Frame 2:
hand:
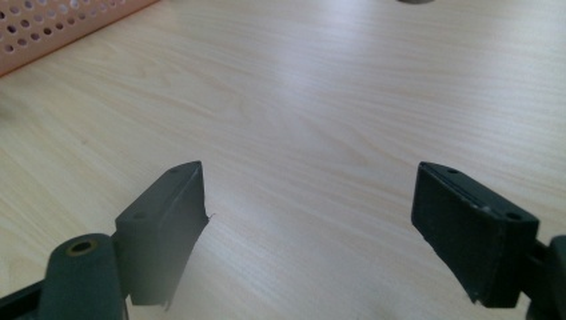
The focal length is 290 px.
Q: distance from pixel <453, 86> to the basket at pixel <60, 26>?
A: roughly 451 mm
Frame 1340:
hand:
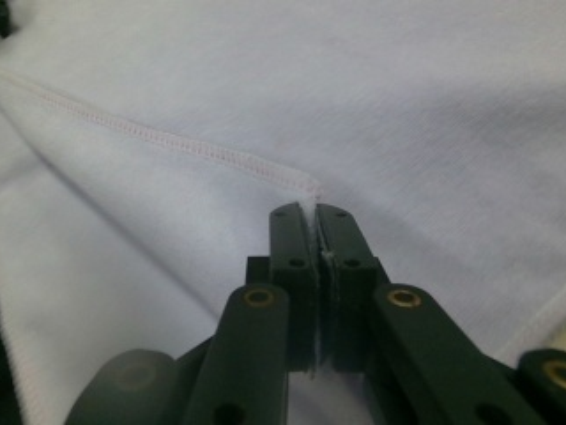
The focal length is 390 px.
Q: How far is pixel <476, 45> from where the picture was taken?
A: roughly 163 mm
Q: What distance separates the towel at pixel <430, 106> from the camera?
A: roughly 146 mm
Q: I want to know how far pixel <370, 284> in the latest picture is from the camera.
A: roughly 77 mm
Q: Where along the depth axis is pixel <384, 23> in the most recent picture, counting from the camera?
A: roughly 185 mm
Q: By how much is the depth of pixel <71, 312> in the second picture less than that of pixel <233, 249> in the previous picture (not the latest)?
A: 24 mm
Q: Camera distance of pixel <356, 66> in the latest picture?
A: roughly 171 mm
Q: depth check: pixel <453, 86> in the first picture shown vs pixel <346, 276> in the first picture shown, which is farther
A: pixel <453, 86> in the first picture shown
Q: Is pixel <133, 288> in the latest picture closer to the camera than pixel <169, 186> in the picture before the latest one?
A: no
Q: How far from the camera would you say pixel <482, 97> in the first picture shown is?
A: roughly 219 mm
